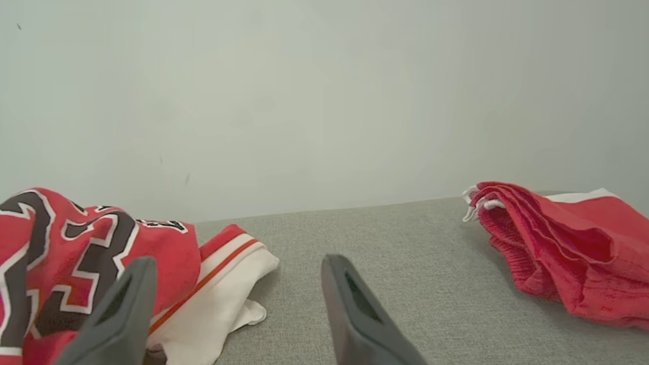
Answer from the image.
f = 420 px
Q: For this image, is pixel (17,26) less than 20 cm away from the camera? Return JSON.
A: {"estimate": false}
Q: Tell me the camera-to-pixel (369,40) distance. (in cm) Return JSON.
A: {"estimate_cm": 58.7}
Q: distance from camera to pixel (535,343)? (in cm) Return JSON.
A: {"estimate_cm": 25.6}
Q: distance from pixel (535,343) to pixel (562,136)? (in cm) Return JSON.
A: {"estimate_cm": 46.2}
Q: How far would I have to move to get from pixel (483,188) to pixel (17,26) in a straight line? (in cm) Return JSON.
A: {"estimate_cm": 61.5}
